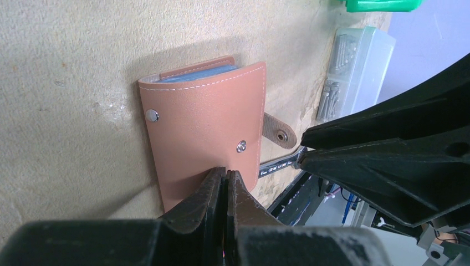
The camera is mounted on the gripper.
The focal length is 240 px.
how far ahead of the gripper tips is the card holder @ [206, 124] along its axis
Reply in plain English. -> 7 mm ahead.
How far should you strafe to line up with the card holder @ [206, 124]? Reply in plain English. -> Maybe 9 mm to the left.
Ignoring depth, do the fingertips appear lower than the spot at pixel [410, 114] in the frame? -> Yes.
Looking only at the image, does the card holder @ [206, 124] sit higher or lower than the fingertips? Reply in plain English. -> The card holder @ [206, 124] is higher in the image.
